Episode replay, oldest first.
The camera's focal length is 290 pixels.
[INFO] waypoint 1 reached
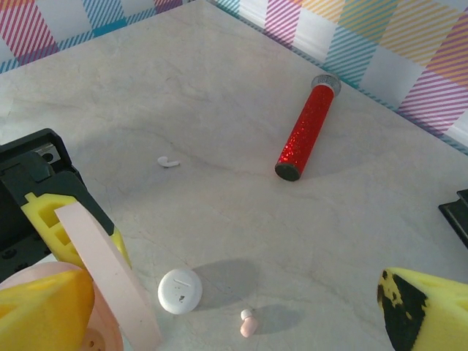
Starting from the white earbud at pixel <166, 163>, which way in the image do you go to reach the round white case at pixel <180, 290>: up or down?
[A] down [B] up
A

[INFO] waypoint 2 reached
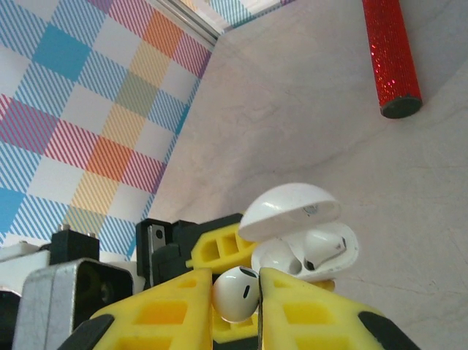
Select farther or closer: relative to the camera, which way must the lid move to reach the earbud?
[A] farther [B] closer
B

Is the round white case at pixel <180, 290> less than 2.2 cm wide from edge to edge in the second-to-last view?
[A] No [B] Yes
A

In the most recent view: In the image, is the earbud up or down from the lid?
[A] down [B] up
A

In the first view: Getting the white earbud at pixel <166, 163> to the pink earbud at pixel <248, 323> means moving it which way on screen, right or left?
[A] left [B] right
B

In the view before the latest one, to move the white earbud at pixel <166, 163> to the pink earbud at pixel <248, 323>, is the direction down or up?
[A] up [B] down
B

